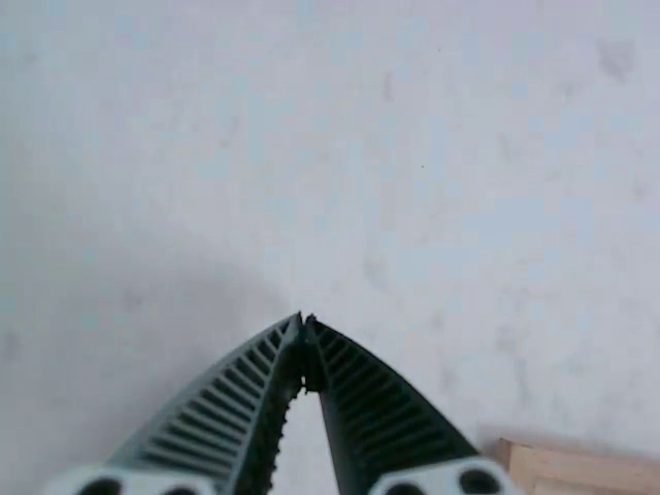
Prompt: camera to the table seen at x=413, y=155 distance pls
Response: 0.167 m.

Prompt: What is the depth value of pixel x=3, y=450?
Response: 0.128 m.

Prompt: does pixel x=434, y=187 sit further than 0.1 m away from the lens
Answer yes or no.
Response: Yes.

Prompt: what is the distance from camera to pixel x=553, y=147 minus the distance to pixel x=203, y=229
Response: 0.029 m.

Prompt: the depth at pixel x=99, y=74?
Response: 0.153 m.

